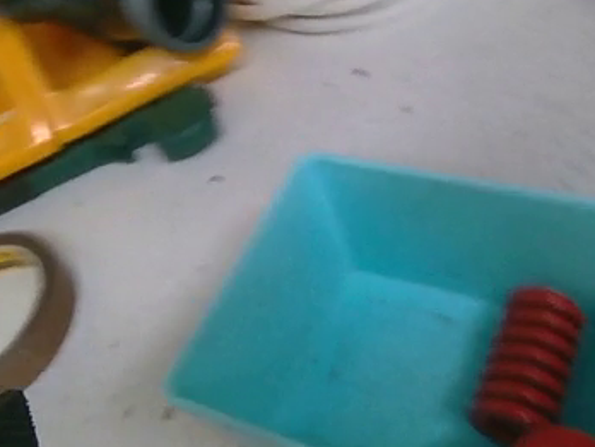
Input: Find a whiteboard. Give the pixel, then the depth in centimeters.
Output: I can't answer that: there isn't a whiteboard in the photo.
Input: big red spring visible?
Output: yes
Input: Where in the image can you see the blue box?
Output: <300, 280>
